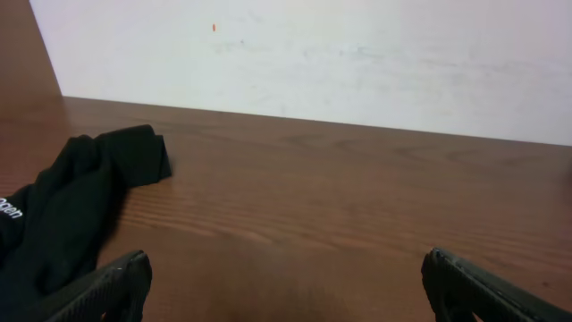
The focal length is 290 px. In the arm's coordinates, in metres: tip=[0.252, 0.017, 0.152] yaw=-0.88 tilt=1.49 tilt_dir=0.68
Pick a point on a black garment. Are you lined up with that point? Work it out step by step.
Black garment: pixel (54, 215)
Where the gripper would land if lowered straight down: below the picture
Offset right in the picture ≈ -0.209 m
Offset up in the picture ≈ 0.140 m
Picture right, in the arm's axes = (cos(yaw), sin(yaw)) = (cos(-0.88), sin(-0.88)) = (0.637, -0.771)
Picture up, in the arm's axes = (-sin(yaw), cos(yaw)) = (0.771, 0.637)
Move = offset right · picture right + offset up · picture up = -0.209 · (0.637, -0.771) + 0.140 · (0.771, 0.637) = (-0.025, 0.250) m
Target = tip + move = (0.252, 0.017) + (-0.025, 0.250) = (0.227, 0.267) m
Distance to move = √((-0.025)² + 0.250²) = 0.251 m
Lined up (within 0.02 m)? 0.251 ≥ 0.02, so no
